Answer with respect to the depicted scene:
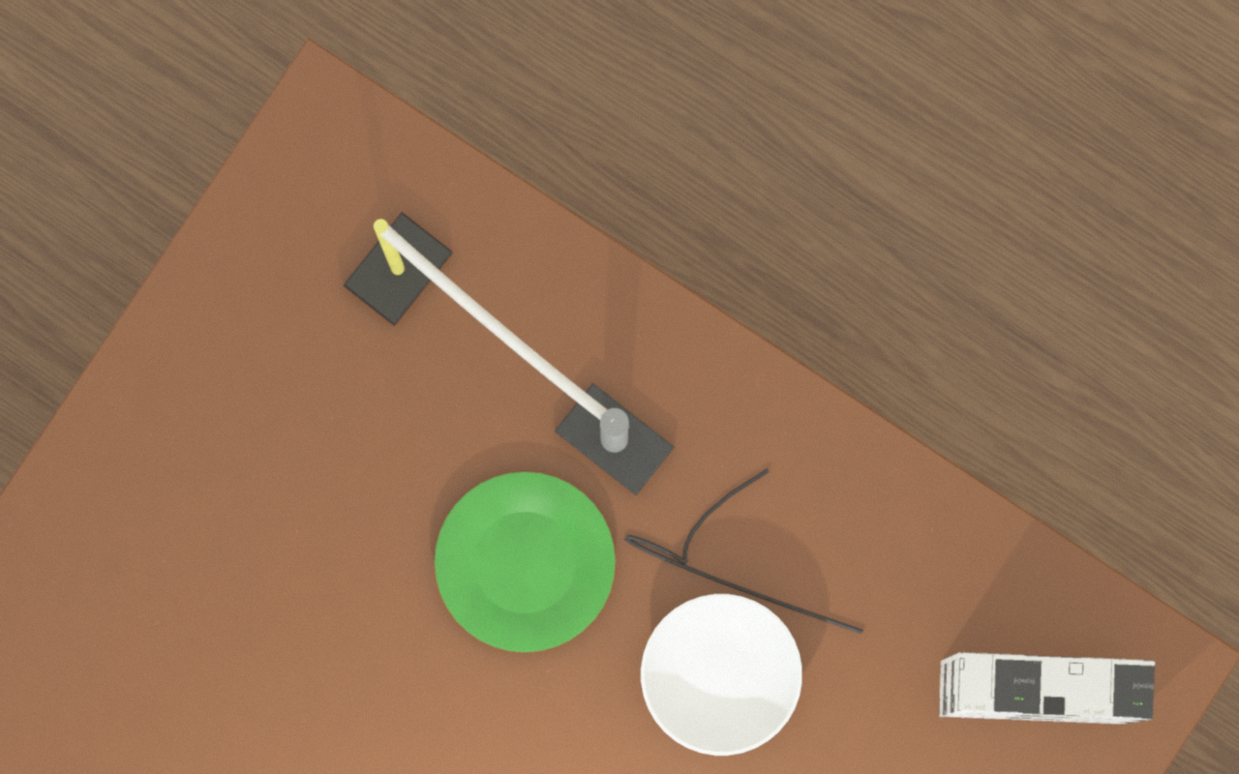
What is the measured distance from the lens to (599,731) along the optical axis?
530.7cm

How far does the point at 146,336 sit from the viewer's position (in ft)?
17.520

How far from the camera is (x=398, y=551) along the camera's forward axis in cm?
532.2

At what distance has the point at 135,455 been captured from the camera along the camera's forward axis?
5.330m

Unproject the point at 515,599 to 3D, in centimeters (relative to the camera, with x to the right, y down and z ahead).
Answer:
(-10.7, 21.9, 531.4)

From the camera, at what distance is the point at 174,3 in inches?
247.52

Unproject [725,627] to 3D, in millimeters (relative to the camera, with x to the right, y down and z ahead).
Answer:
(109, 248, 5308)

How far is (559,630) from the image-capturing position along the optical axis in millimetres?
5302

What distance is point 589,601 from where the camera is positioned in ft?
17.406

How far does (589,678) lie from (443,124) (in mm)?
1161

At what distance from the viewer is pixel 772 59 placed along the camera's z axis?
628.2cm

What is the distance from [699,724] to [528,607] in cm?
21.4

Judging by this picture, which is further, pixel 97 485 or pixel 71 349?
pixel 71 349

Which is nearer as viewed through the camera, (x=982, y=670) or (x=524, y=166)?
(x=982, y=670)

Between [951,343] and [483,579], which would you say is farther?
[951,343]

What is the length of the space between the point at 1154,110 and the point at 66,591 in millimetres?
1649

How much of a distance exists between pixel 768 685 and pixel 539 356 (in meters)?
0.462
